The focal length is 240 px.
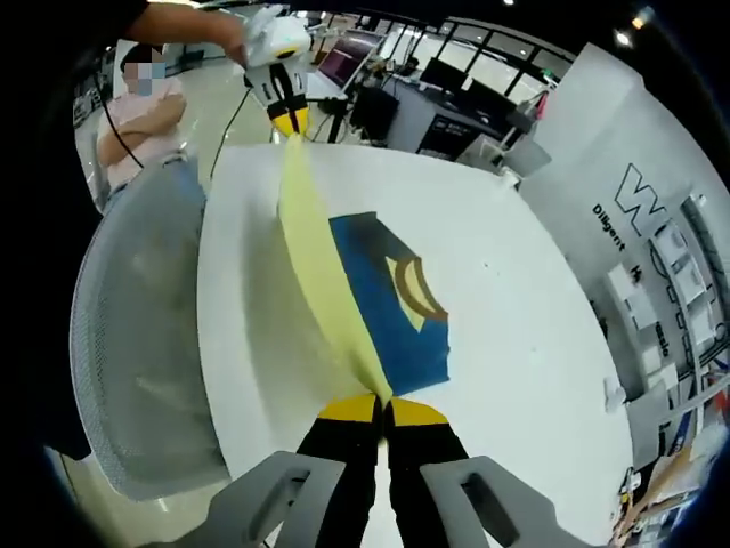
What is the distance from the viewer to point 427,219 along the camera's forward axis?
1.798 feet

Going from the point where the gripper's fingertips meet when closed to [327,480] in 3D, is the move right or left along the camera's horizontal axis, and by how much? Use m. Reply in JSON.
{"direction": "left", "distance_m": 0.025}

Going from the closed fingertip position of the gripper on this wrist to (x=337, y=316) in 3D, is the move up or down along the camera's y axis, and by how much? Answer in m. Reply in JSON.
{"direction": "up", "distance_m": 0.037}

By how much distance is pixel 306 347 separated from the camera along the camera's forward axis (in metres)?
0.308

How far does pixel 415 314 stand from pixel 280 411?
25.4cm

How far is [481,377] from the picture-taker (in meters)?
0.376

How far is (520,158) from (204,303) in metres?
2.512

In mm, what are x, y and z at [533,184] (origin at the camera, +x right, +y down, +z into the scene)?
(1678, -1095, 2074)

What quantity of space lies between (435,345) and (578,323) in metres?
0.625

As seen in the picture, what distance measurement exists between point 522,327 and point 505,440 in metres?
0.261

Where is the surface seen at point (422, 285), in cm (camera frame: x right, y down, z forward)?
(7.8, 0.2, 43.0)

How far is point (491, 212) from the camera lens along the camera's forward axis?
705 millimetres

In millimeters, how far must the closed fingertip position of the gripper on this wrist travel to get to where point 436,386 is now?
247

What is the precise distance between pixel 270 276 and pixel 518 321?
0.512m

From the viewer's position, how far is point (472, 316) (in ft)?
1.442

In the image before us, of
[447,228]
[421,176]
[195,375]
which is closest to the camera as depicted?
[195,375]

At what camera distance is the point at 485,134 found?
6.463 feet

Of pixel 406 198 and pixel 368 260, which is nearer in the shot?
pixel 368 260

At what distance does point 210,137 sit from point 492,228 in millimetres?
2569

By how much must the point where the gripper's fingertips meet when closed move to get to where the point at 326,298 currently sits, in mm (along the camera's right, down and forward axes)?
(-43, -47, 16)

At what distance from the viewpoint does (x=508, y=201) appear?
2.730ft

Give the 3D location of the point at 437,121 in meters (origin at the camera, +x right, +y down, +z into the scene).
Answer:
(0.530, -1.484, 1.785)

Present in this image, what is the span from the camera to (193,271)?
0.303m

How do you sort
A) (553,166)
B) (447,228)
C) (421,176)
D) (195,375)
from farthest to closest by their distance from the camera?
1. (553,166)
2. (421,176)
3. (447,228)
4. (195,375)

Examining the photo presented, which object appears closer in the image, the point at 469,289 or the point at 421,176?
the point at 469,289

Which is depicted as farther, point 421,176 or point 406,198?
point 421,176

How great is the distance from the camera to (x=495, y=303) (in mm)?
483
